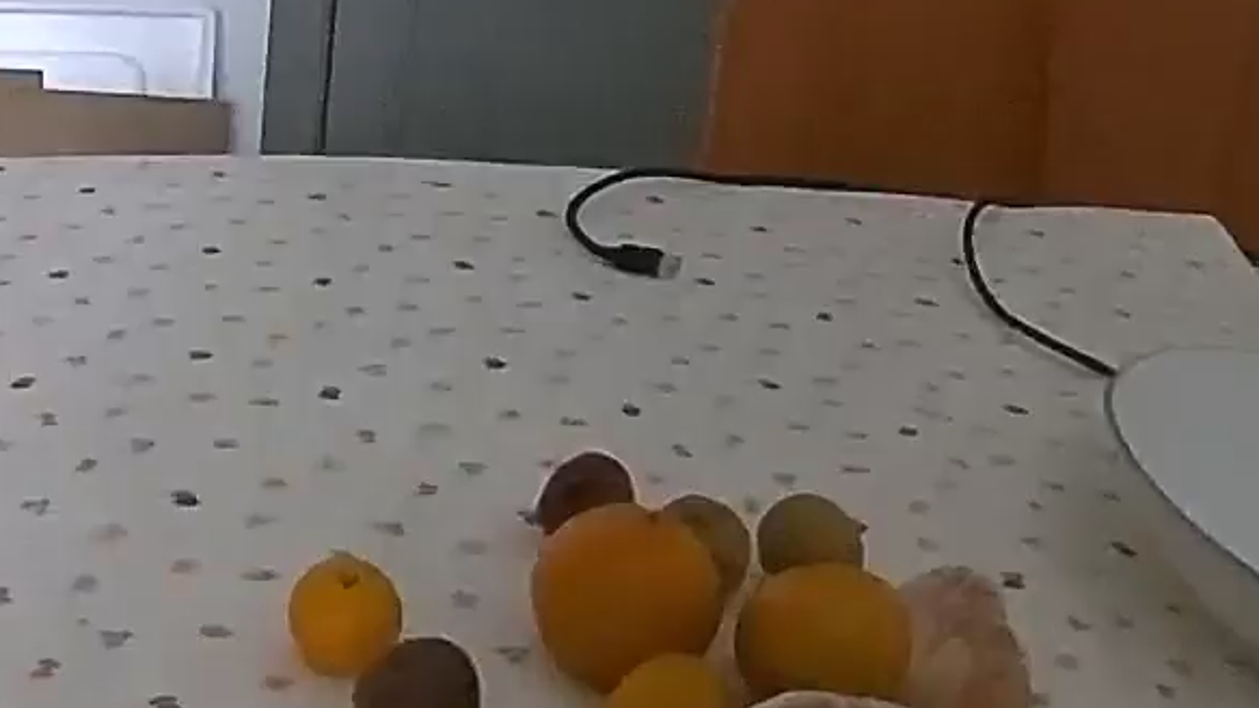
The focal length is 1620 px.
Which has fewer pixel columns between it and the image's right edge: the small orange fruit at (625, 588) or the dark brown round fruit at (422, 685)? the small orange fruit
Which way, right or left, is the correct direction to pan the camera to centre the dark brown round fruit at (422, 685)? left
